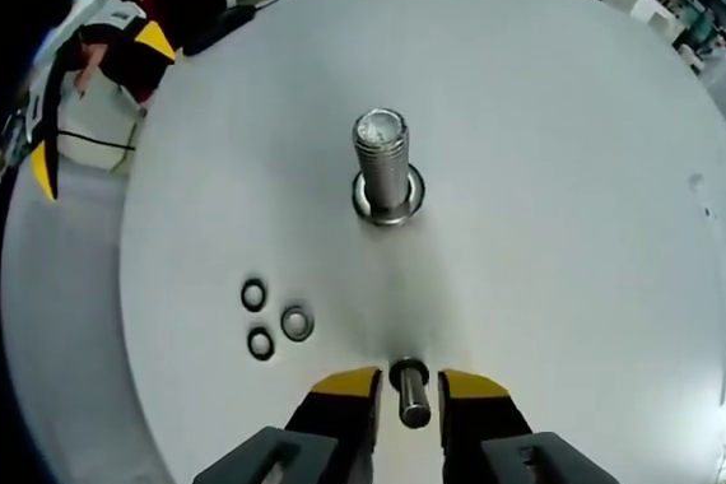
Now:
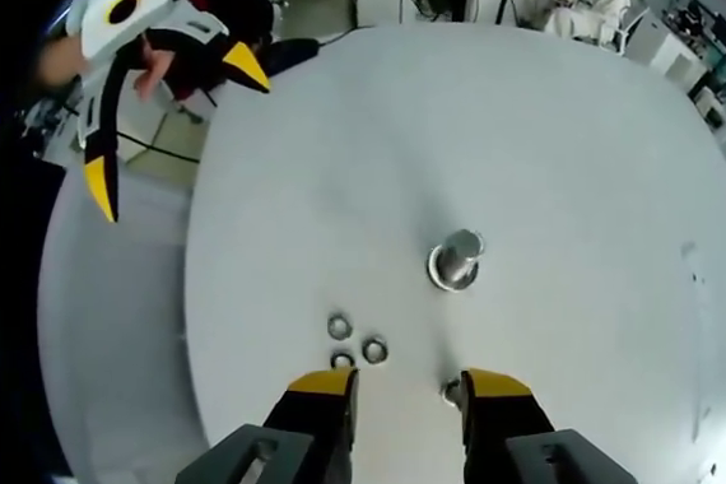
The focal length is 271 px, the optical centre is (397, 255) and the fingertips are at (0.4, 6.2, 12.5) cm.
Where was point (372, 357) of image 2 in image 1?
[294, 333]
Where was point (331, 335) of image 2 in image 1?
[246, 307]
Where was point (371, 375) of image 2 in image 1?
[296, 355]
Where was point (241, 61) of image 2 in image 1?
[151, 38]
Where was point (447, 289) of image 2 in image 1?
[386, 223]
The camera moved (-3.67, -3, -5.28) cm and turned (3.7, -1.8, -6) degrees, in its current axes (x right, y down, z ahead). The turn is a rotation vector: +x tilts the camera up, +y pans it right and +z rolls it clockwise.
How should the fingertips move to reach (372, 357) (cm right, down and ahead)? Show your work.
In image 1: (294, 333)
Lens distortion: small
With the camera's turn undone = (294, 333) rotated by (-3.7, 1.8, 6) degrees = (293, 340)
Shift in x = 293 - 372 = -79 px
Pixels from centre = 293 - 397 = -104 px
Depth = (focal length * move right - pixels from centre * move ahead) / shift = (271 * (-3.67) - (-104) * (-5.28)) / (-79) = (-994.57 - 549.12) / (-79) = -1543.69 / (-79) = 19.5 cm
Right of the camera ≈ -1.9 cm
Down from the camera ≈ 7.8 cm
Offset = (right, down, depth) - fingertips = (-1.9, 7.8, 19.5) - (0.4, 6.2, 12.5) = (-2.3, 1.6, 7.0) cm
If I closed now, would that point be between the fingertips? no
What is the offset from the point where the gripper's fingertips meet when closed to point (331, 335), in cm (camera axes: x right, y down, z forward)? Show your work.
In image 1: (246, 307)
Lens distortion: too large to triangulate
Depth ≈ 19.2 cm
Right of the camera ≈ -4.9 cm
Down from the camera ≈ 6.0 cm
Offset = (right, down, depth) - fingertips = (-4.9, 6.0, 19.2) - (0.4, 6.2, 12.5) = (-5.3, -0.2, 6.7) cm
If I closed now, would that point be between the fingertips? no
